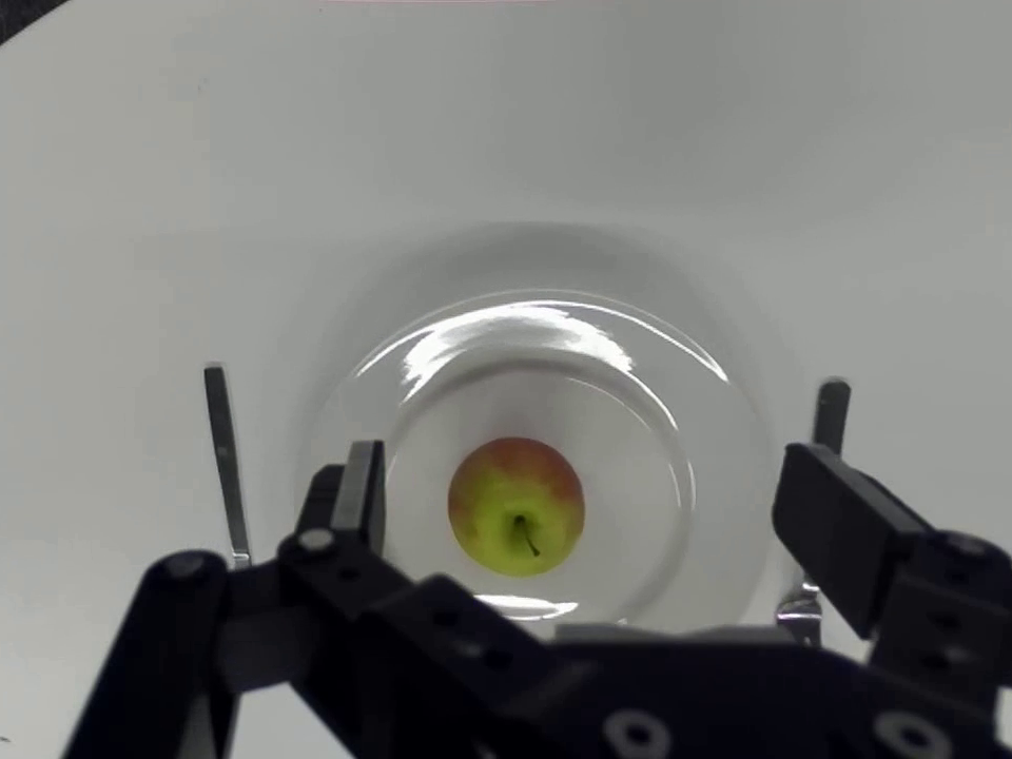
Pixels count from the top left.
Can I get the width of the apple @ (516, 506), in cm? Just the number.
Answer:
6.4
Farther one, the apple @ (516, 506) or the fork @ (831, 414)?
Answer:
fork
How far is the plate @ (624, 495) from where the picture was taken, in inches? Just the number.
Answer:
15.7
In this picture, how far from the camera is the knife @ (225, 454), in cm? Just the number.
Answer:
40.6
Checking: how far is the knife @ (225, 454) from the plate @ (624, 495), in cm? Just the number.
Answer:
22.4
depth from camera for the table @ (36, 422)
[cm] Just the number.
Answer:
40.8
